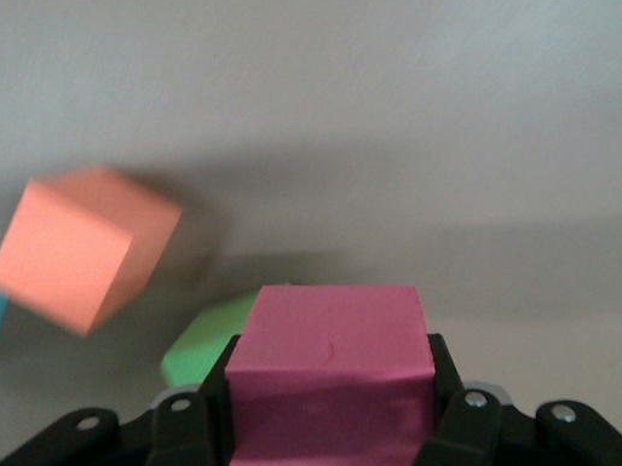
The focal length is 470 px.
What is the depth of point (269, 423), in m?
0.13
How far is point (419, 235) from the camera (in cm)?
29.4
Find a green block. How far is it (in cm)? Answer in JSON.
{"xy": [190, 358], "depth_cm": 24.7}
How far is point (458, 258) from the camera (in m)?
0.30
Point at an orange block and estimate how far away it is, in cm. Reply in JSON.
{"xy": [88, 234], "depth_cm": 23.4}
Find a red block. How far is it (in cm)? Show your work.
Position in the image: (330, 370)
Edges: (228, 378), (432, 378)
Size in the image = 432 - 228 = 204 px
Real size ~ 5.7 cm
Distance from the camera = focal length * real size / size in the image = 470 * 5.7 / 204 = 13.1 cm
